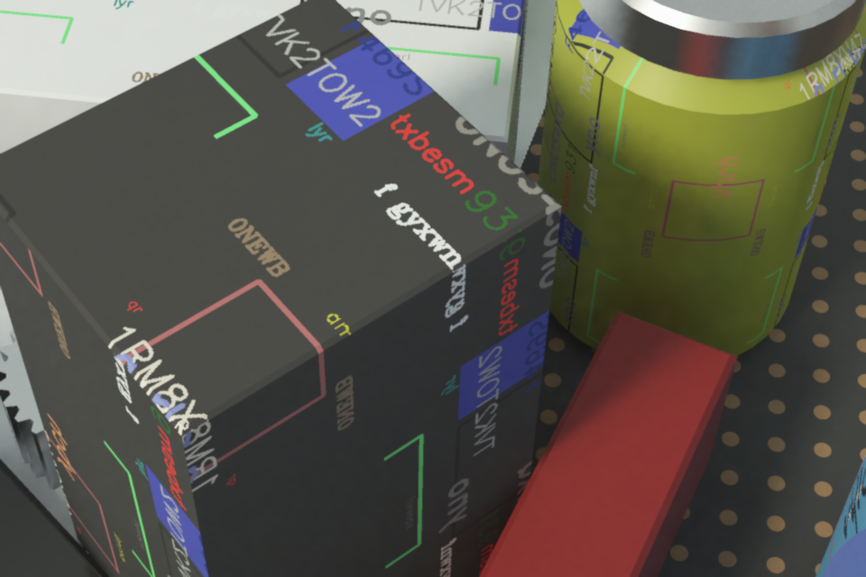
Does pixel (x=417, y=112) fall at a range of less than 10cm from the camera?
No.
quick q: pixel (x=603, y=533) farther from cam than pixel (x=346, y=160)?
Yes.
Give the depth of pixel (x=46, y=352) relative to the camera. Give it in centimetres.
Roughly 29.0cm from the viewpoint.
